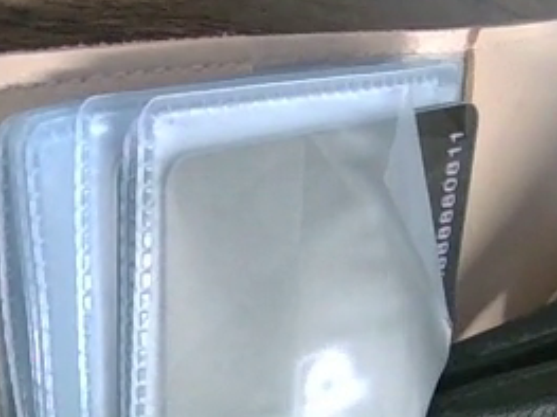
(1) In three-dimensional space, how far apart are point 289,384 and point 208,307 in m? Return JSON.
Solution: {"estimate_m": 0.020}
(2) Which is the more distant of point 551,354 and point 30,200? Return JSON.
Solution: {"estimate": "point 551,354"}
(3) Say the depth of point 49,100. Report lengths in m. Return JSON.
Solution: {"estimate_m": 0.077}
(4) How much distance separates the camera from point 30,314 in m? Return JSON.
Solution: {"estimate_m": 0.074}
(5) Work out whether point 390,164 or point 208,307 is the more distant one. Return JSON.
Solution: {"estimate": "point 390,164"}
(6) Could you estimate how far point 289,384 is from the camera in m? Return JSON.
Solution: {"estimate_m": 0.103}
